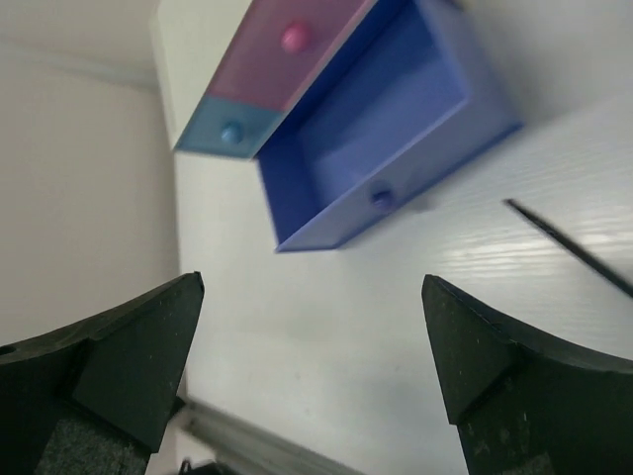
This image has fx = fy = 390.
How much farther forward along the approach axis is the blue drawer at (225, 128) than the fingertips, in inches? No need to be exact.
8 inches.
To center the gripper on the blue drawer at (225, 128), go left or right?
Left.
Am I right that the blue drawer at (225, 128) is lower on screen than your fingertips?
No.
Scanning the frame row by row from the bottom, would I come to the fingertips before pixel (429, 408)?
No.
